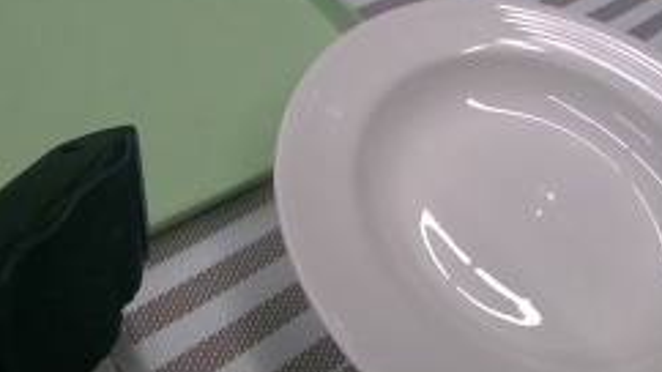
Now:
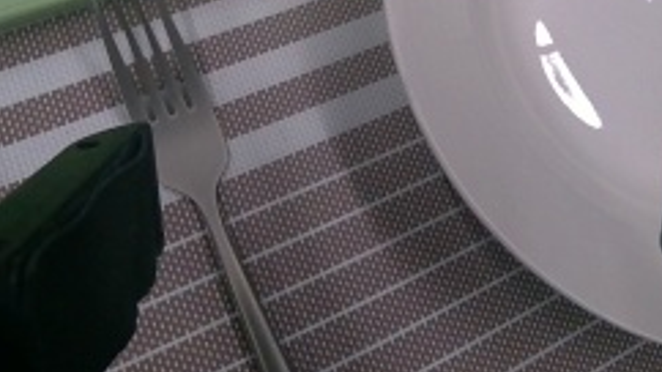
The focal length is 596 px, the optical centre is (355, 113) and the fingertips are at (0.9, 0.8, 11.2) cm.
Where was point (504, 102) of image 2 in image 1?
[409, 302]
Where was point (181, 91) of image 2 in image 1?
[114, 366]
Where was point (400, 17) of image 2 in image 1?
[301, 246]
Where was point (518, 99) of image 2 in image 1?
[422, 298]
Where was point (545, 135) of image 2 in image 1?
[456, 325]
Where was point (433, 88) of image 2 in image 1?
[339, 302]
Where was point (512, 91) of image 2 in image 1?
[416, 292]
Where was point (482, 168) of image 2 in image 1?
[401, 366]
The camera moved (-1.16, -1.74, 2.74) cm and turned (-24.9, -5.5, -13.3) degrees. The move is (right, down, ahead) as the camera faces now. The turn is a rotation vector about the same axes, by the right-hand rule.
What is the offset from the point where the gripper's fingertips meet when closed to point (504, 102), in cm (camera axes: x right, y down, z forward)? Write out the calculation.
In image 1: (409, 302)
Lens distortion: small
Corrected for the turn = (409, 302) rotated by (24.9, 5.5, 13.3) degrees = (450, 53)
Shift in x = 450 − 504 = -54 px
Pixels from centre = 450 − 355 = 95 px
Depth = (focal length × move right − pixels from centre × move ahead) ÷ shift = (596 × (-1.16) − 95 × 2.74) ÷ (-54) = (-691.36 − 260.3) ÷ (-54) = -951.66 ÷ (-54) = 17.6 cm
Right of the camera = (x − centre x) × depth ÷ focal length = (504 − 355) × 17.6 ÷ 596 = 4.4 cm
Down from the camera = (y − centre y) × depth ÷ focal length = (102 − 113) × 17.6 ÷ 596 = -0.3 cm
Offset = (right, down, depth) − fingertips = (4.4, -0.3, 17.6) − (0.9, 0.8, 11.2) = (3.5, -1.1, 6.4) cm
Is that point where the fingertips would close? no
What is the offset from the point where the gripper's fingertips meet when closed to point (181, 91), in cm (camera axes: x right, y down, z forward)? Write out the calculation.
In image 1: (114, 366)
Lens distortion: small
Corrected for the turn = (114, 366) rotated by (24.9, 5.5, 13.3) degrees = (173, 43)
Shift in y = 43 − 91 = -48 px
Pixels from centre = 43 − 113 = -70 px
Depth = (focal length × move down − pixels from centre × move ahead) ÷ shift = (596 × (-1.74) − (-70) × 2.74) ÷ (-48) = (-1037.04 − (-191.8)) ÷ (-48) = -845.24 ÷ (-48) = 17.6 cm
Right of the camera = (x − centre x) × depth ÷ focal length = (181 − 355) × 17.6 ÷ 596 = -5.1 cm
Down from the camera = (y − centre y) × depth ÷ focal length = (91 − 113) × 17.6 ÷ 596 = -0.6 cm
Offset = (right, down, depth) − fingertips = (-5.1, -0.6, 17.6) − (0.9, 0.8, 11.2) = (-6.0, -1.4, 6.4) cm
Is that point where the fingertips would close? no
